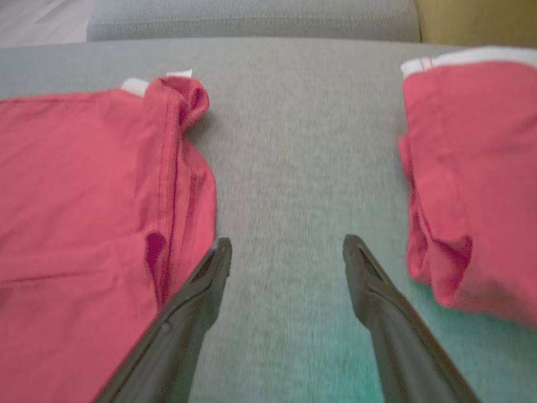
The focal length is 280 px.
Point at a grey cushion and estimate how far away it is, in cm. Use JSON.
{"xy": [380, 20], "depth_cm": 38.2}
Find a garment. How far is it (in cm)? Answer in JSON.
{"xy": [519, 144], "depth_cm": 11.7}
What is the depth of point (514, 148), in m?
0.118
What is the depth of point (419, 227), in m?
0.135
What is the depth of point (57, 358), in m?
0.109
